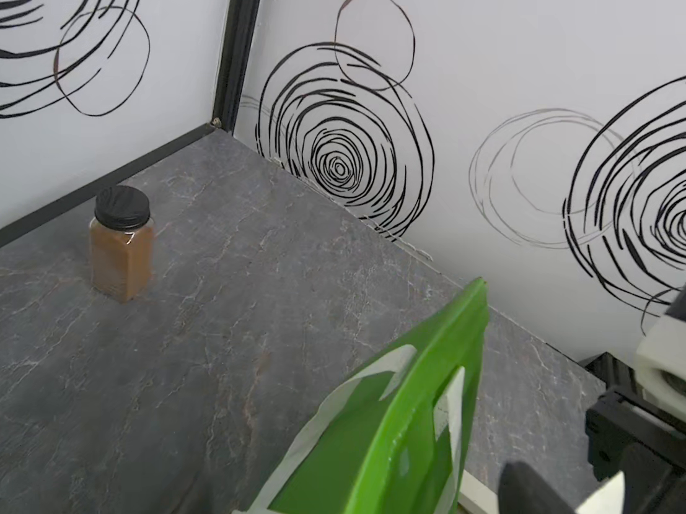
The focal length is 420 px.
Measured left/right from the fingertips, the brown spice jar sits 20.2 centimeters to the left.
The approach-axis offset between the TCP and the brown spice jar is 26.9 centimeters.
